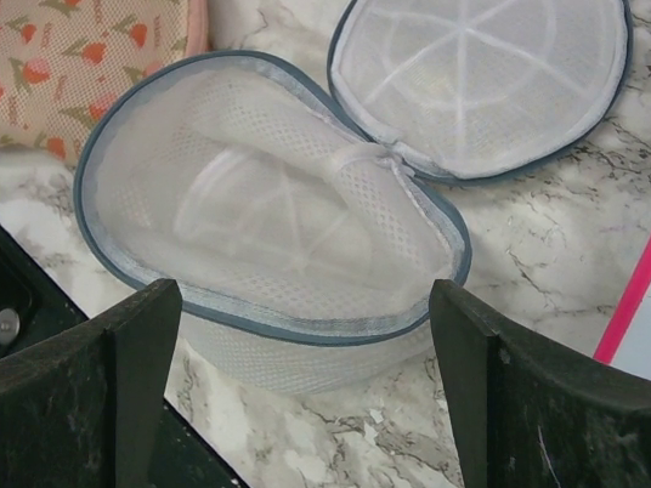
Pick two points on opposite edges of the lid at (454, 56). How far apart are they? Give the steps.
Physical size ≈ 15.8 cm
Endpoints: (330, 56), (628, 56)
Size in the image = 628 - 330 = 298 px
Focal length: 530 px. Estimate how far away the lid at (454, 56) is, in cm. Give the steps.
Distance from the camera = focal length × physical size / size in the image = 530 × 15.8 / 298 = 28.1 cm
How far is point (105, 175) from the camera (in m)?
0.237
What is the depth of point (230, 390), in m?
0.329
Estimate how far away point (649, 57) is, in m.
0.260
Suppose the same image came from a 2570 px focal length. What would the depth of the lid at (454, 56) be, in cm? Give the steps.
Distance from the camera = focal length × physical size / size in the image = 2570 × 15.8 / 298 = 136.3 cm
